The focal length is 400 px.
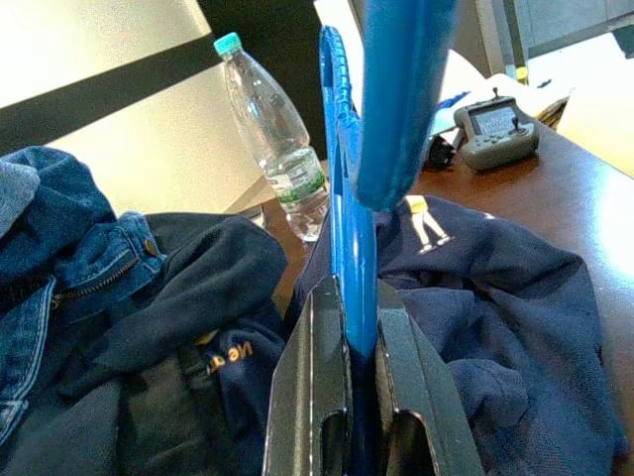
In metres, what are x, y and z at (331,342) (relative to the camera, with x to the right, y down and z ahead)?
(0.003, 0.021, 0.078)

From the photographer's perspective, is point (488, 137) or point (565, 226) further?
point (488, 137)

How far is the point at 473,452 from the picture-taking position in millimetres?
61

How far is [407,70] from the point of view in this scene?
0.04 m

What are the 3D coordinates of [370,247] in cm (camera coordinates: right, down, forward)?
(1.0, 0.3, 7.8)

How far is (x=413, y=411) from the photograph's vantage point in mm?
65

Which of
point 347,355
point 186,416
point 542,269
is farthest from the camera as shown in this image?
point 542,269

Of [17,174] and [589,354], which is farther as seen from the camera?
[17,174]

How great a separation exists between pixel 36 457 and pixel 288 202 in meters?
0.38

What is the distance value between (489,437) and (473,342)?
2.31 inches

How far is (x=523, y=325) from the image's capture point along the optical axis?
0.732 feet

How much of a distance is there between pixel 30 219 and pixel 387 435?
0.865 ft

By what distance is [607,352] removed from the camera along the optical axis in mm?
216

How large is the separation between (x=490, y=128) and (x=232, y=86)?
0.31m

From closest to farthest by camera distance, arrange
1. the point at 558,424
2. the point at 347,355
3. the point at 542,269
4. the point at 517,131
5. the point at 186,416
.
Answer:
the point at 347,355 → the point at 558,424 → the point at 186,416 → the point at 542,269 → the point at 517,131

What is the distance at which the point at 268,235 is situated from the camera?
33.4cm

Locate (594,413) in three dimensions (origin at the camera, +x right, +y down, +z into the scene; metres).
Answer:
(0.123, 0.079, 0.179)

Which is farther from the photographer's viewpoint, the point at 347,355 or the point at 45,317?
the point at 45,317

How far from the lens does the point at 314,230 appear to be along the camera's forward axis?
53.1cm

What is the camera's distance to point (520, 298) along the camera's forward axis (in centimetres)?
25.8

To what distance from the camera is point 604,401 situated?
18.0cm

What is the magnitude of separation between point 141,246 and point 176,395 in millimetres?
138

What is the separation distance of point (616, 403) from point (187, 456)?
0.699ft
